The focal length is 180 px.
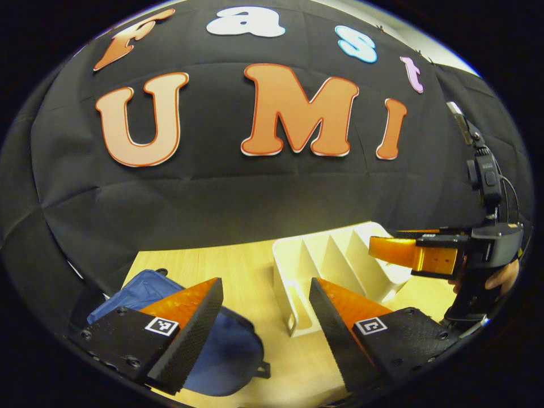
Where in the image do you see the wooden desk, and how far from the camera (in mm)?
(240,267), 566 mm

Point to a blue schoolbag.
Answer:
[235, 354]

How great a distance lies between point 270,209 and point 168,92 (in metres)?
0.520

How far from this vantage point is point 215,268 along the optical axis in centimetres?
55.5

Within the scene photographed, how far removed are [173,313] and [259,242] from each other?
0.612 m

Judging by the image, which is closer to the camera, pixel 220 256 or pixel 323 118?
pixel 323 118

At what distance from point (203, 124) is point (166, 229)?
0.428 meters

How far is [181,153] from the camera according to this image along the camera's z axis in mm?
433

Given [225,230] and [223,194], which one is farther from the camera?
[225,230]

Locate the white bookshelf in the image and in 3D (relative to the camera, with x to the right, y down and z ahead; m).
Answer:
[331,263], at (0.165, 0.183, 0.453)

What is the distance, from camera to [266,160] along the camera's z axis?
50.3cm

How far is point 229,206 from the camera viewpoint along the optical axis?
1.882 feet

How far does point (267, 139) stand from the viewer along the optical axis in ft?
1.505

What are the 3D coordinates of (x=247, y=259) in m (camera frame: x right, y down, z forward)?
(-0.085, 0.219, 0.602)

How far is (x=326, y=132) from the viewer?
48.0cm

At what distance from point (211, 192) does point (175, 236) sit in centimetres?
25.2

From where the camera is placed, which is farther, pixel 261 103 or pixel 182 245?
pixel 182 245

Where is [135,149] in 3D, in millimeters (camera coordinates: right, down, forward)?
(-389, -181, 391)

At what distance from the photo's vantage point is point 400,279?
318 mm

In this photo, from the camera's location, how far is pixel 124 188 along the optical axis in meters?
0.448
